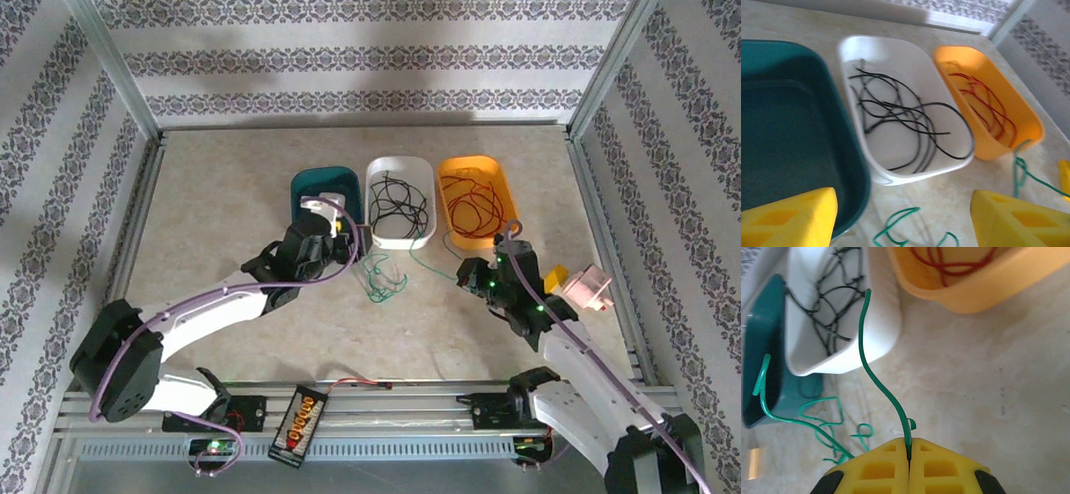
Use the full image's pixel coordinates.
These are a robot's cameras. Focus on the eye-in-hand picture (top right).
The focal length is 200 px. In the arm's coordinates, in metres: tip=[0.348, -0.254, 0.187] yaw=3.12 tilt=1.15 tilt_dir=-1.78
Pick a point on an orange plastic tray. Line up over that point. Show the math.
Orange plastic tray: at (1028, 120)
Where the gripper would land: (841, 244)
Offset right in the image ≈ 0.313 m
Offset up in the image ≈ 0.222 m
Image right, in the arm's axes = (cos(yaw), sin(yaw)) = (cos(3.12), sin(3.12)) = (-1.000, 0.022)
Image up, in the arm's axes = (-sin(yaw), cos(yaw)) = (-0.022, -1.000)
Move = offset right × image right + offset up × image up = 0.313 × (-1.000, 0.022) + 0.222 × (-0.022, -1.000) = (-0.318, -0.215) m
Goal = tip + move = (0.348, -0.254) + (-0.318, -0.215) = (0.030, -0.469) m
Length of the move = √((-0.318)² + (-0.215)²) = 0.384 m
Already lined up (within 0.02 m)? 0.384 ≥ 0.02, so no
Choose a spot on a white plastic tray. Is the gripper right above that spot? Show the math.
White plastic tray: at (851, 46)
Where the gripper would land: (841, 244)
Offset right in the image ≈ -0.045 m, ignoring height (the point only appears right of the landing spot because of the viewpoint)
Offset up in the image ≈ 0.265 m
Image right, in the arm's axes = (cos(yaw), sin(yaw)) = (cos(3.12), sin(3.12)) = (-1.000, 0.022)
Image up, in the arm's axes = (-sin(yaw), cos(yaw)) = (-0.022, -1.000)
Move = offset right × image right + offset up × image up = -0.045 × (-1.000, 0.022) + 0.265 × (-0.022, -1.000) = (0.039, -0.266) m
Goal = tip + move = (0.348, -0.254) + (0.039, -0.266) = (0.387, -0.520) m
Length of the move = √(0.039² + (-0.266)²) = 0.269 m
Lined up (within 0.02 m)? 0.269 ≥ 0.02, so no
